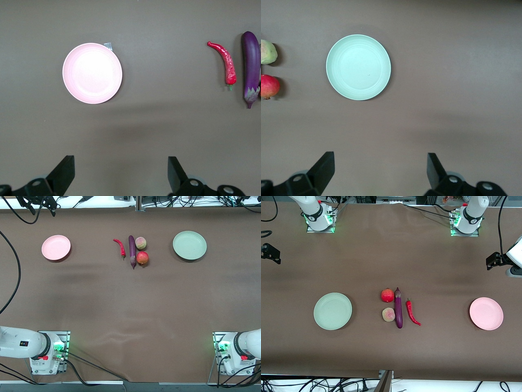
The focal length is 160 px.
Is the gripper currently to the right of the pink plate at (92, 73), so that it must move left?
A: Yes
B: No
A
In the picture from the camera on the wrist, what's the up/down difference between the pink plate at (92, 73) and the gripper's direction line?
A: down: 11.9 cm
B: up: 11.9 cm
B
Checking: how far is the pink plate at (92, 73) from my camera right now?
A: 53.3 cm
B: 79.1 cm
A
